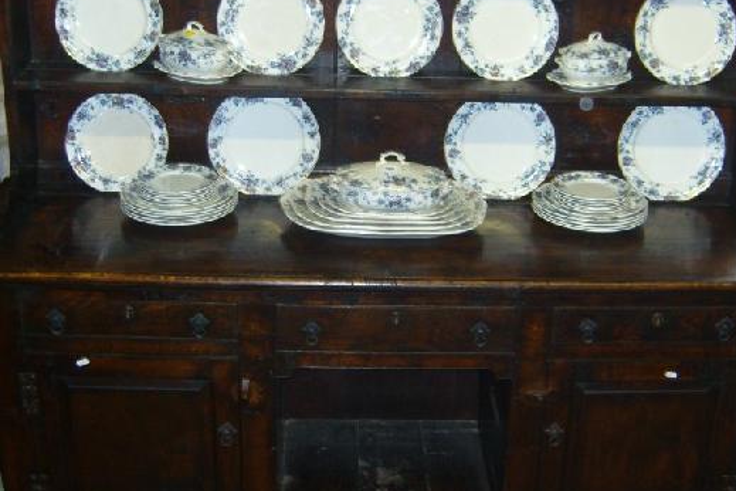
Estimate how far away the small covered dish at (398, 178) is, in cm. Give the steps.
Endpoints: (327, 183), (452, 183)
True size ≈ 29.3 cm
Apparent size = 452 - 327 = 125 px
Focal length ≈ 1100 px
Distance from the camera = focal length * true size / apparent size = 1100 * 29.3 / 125 = 257.8 cm
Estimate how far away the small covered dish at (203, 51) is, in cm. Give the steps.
Endpoints: (155, 63), (238, 63)
True size ≈ 19.2 cm
Apparent size = 238 - 155 = 83 px
Distance from the camera = focal length * true size / apparent size = 1100 * 19.2 / 83 = 254.5 cm
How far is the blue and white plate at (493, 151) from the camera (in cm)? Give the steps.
Endpoints: (443, 151), (556, 151)
True size ≈ 29.1 cm
Apparent size = 556 - 443 = 113 px
Distance from the camera = focal length * true size / apparent size = 1100 * 29.1 / 113 = 283.3 cm
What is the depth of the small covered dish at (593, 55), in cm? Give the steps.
Endpoints: (555, 56), (631, 54)
True size ≈ 18.1 cm
Apparent size = sqrt((631 - 555)^2 + (56 - 54)^2) = 76 px
Distance from the camera = focal length * true size / apparent size = 1100 * 18.1 / 76 = 262.0 cm
